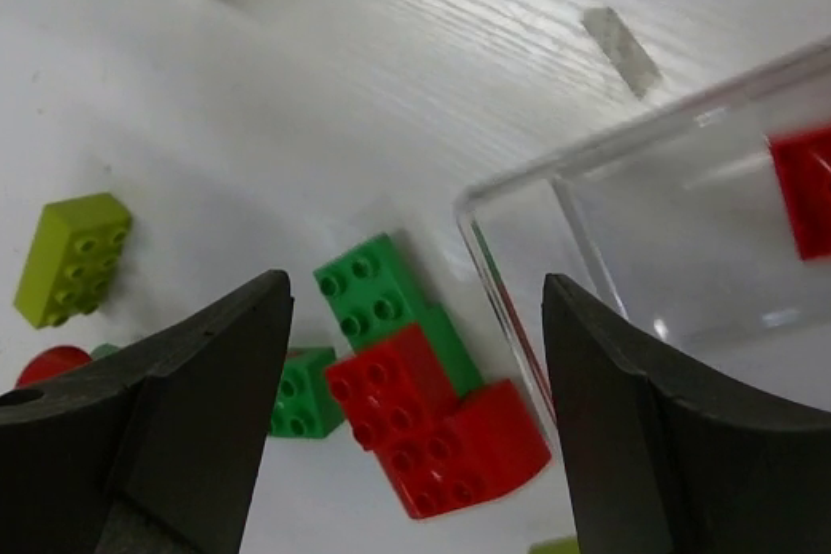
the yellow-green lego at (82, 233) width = 39 millimeters
